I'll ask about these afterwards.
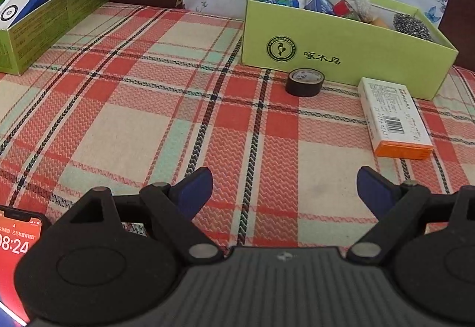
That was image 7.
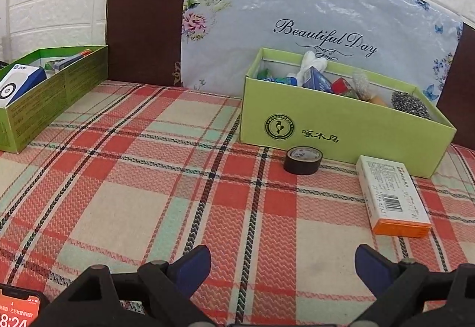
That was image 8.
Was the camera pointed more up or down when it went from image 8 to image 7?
Down.
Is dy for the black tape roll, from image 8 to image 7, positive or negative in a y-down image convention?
Negative.
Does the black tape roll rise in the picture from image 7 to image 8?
No.
